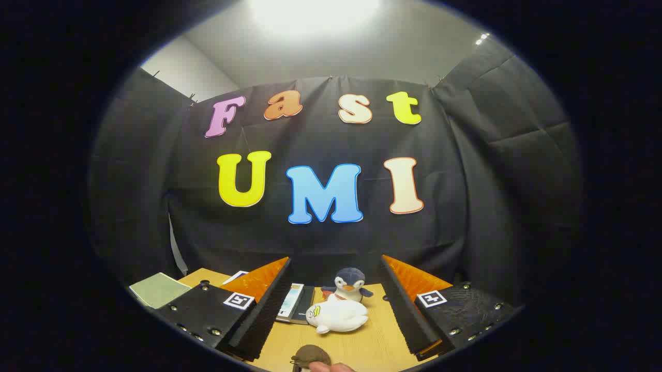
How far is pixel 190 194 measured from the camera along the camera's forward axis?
0.800 meters

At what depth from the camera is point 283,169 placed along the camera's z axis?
32.23 inches

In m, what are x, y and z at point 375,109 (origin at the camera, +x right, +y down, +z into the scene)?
(0.229, -0.557, 0.865)

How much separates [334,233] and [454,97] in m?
1.238

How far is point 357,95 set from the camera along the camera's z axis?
0.883 metres

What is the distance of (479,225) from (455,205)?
191 mm

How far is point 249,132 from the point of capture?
0.855m

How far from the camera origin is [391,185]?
0.794 m

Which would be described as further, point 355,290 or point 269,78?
point 269,78

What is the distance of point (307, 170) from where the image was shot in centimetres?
81.2

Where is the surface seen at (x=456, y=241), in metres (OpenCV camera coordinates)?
(0.656, 0.305, 0.722)

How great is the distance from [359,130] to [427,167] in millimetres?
423

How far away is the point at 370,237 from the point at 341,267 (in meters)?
0.222

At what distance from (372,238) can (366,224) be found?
0.281 feet

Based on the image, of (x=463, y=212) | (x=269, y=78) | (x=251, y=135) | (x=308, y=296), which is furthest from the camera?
(x=269, y=78)

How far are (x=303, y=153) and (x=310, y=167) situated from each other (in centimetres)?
9.6

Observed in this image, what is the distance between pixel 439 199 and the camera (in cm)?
76.6

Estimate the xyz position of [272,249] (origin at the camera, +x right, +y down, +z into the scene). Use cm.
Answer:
(-32.1, 32.9, 76.9)

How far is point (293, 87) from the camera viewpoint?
90.3cm

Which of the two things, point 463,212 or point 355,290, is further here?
point 463,212

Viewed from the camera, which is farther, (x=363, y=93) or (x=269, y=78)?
(x=269, y=78)

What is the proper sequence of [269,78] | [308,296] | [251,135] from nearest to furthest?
[308,296], [251,135], [269,78]

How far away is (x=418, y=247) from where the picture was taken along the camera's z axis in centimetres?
74.3
